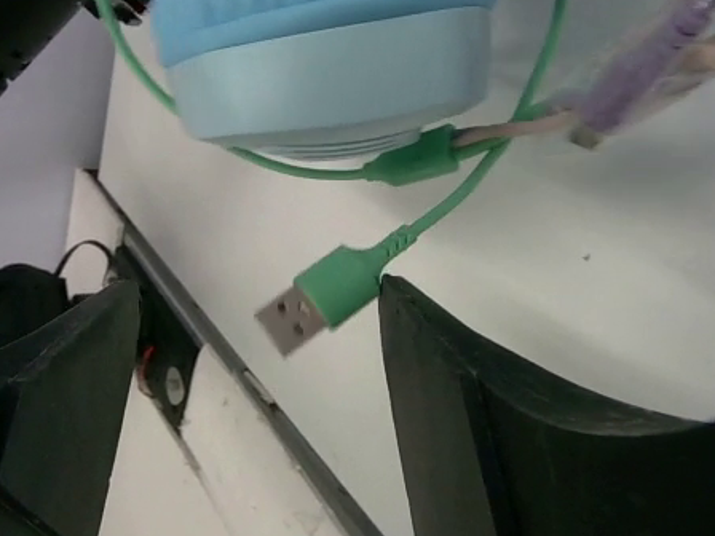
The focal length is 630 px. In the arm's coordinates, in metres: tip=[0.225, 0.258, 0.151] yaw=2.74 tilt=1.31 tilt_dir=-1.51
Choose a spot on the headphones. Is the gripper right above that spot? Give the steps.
Headphones: at (329, 37)
Going straight down, the gripper lands at: (575, 295)
Offset right in the image ≈ 0.037 m (measured parallel to the ground, though from here the point appears left of the landing spot)
Offset up in the image ≈ 0.047 m
Image right, in the arm's axes = (cos(yaw), sin(yaw)) = (cos(2.74), sin(2.74)) = (-0.920, 0.391)
Image up, in the arm's axes = (-sin(yaw), cos(yaw)) = (-0.391, -0.920)
Move = offset right * image right + offset up * image up = 0.037 * (-0.920, 0.391) + 0.047 * (-0.391, -0.920) = (-0.052, -0.029) m
New position = tip + move = (0.225, 0.258) + (-0.052, -0.029) = (0.173, 0.229) m
Distance to move = sqrt((-0.052)^2 + (-0.029)^2) = 0.060 m
Lined up (within 0.02 m)? 0.060 >= 0.02, so no
